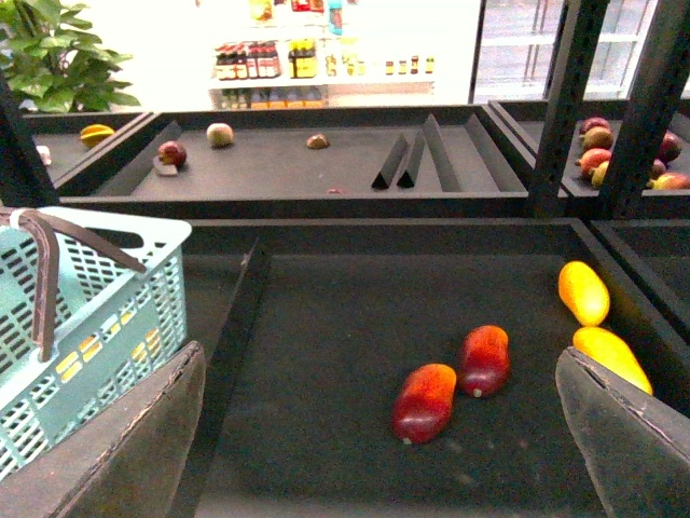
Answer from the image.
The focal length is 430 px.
Q1. 1 in wide hole, the mango at (583, 291) pass or not
Return a boolean.
A1. False

Q2. Depth estimate for the basket, please. In inches, please. Digits only.
A2. 18.4

Q3. Find the distance between the mango at (583, 291) and the camera. In inches, please. Digits only.
A3. 26.2

Q4. How much distance separates the camera from the red apple at (170, 151)? In inches, please. Digits only.
A4. 49.9

